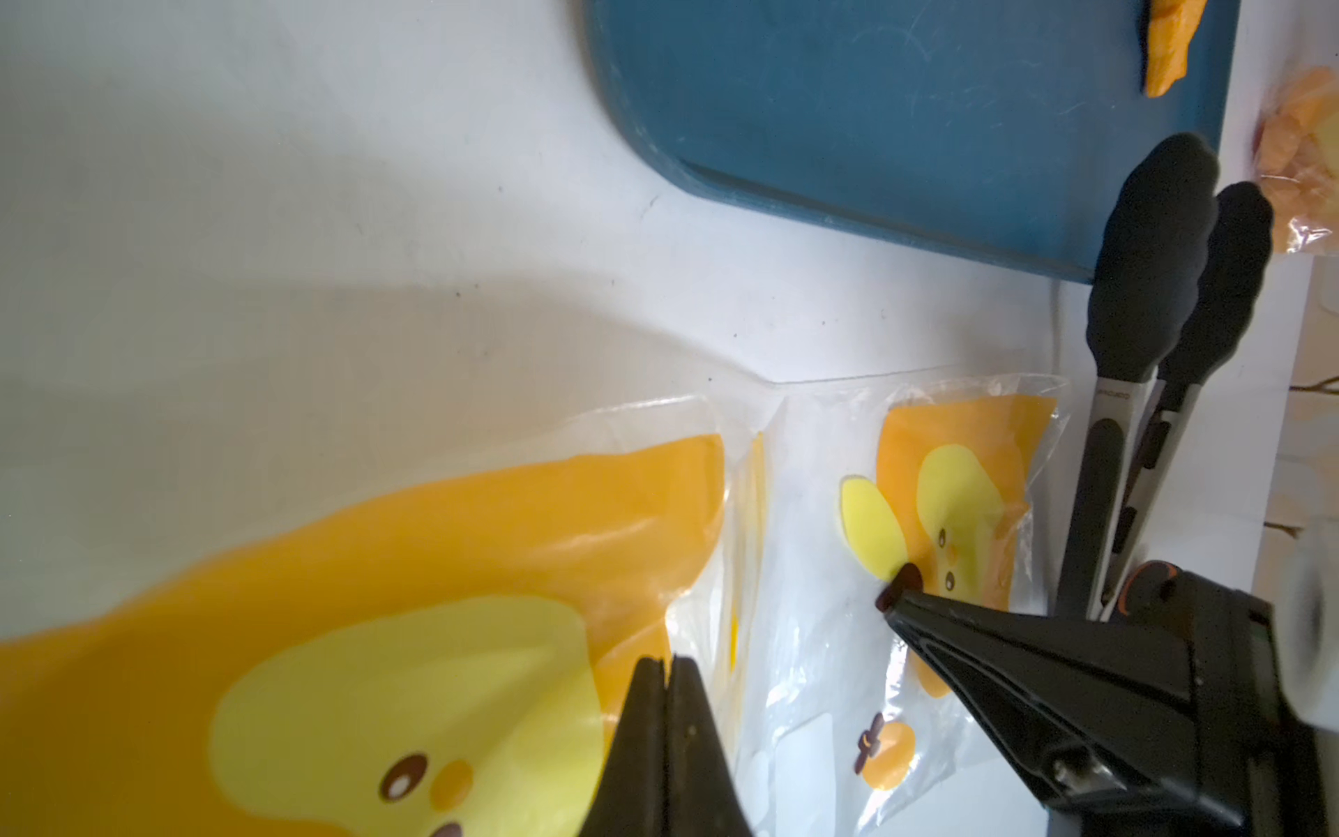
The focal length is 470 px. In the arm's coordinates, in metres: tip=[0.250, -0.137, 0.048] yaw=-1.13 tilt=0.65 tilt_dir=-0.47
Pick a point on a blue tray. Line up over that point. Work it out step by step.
Blue tray: at (950, 126)
Going straight down, the gripper lands at: (637, 647)
Gap right in the picture ≈ 0.123 m
Gap up in the picture ≈ 0.137 m
Picture right, in the arm's axes = (cos(yaw), sin(yaw)) = (cos(-1.13), sin(-1.13)) = (0.427, -0.904)
Picture up, in the arm's axes = (-sin(yaw), cos(yaw)) = (0.904, 0.427)
Move = gap right · picture right + gap up · picture up = 0.123 · (0.427, -0.904) + 0.137 · (0.904, 0.427) = (0.176, -0.053) m
Goal = tip + move = (0.250, -0.137) + (0.176, -0.053) = (0.426, -0.190) m
Length of the move = √(0.176² + (-0.053)²) = 0.184 m
Lined up already (within 0.02 m)? 0.184 ≥ 0.02, so no
